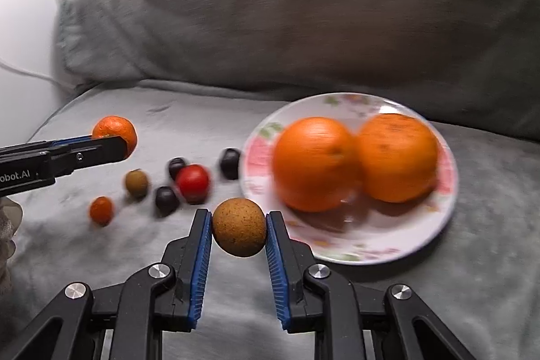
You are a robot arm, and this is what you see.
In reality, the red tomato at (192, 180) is 30 mm wide.
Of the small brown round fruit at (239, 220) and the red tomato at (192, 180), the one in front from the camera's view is the small brown round fruit.
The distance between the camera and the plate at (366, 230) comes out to 179 mm.
